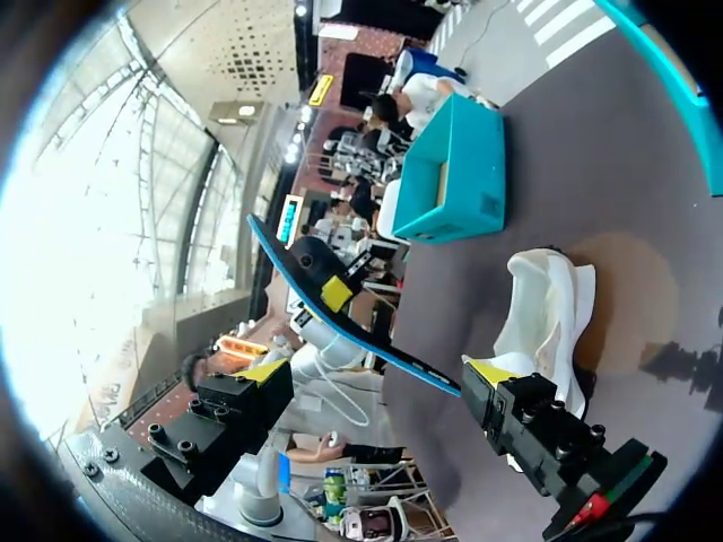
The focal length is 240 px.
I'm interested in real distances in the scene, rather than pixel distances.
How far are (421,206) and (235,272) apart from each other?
7199 mm

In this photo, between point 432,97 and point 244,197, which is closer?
point 432,97

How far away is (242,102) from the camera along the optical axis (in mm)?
4301

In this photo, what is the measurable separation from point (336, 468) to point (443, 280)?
209.1 centimetres

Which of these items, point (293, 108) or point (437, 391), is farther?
point (293, 108)

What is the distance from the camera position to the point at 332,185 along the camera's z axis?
672.5 cm

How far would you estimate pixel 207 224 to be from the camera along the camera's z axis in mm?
5018

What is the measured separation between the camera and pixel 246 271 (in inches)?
266.35

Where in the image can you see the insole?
[339,322]

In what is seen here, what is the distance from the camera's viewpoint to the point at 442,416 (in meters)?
0.491

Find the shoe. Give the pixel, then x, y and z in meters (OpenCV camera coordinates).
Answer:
[548,311], at (0.224, 0.044, 0.252)

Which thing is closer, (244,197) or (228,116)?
(228,116)

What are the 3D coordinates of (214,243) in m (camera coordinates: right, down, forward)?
(-4.512, -0.955, 5.403)

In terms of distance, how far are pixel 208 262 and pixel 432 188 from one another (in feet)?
21.684

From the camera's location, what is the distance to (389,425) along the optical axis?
0.921 m

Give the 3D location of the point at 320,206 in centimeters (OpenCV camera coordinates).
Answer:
(-173.9, -218.0, 685.2)

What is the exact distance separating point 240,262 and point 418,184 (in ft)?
23.534

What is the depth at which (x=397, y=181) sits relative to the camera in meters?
1.580

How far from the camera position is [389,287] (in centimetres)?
274.6
